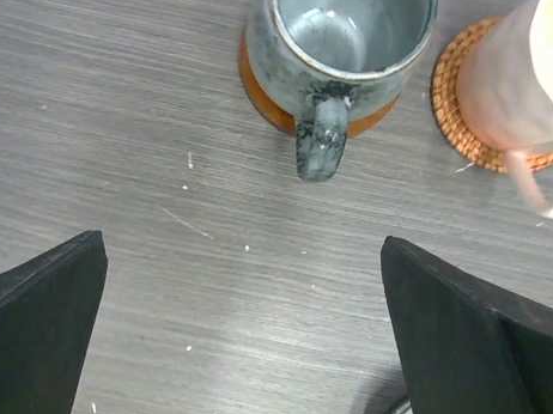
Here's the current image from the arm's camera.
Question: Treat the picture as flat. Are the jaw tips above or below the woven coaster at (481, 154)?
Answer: below

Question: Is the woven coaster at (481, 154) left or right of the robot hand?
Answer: right

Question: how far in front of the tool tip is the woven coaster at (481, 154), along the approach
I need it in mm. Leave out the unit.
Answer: 131

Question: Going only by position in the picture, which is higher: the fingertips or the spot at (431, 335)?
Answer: the fingertips

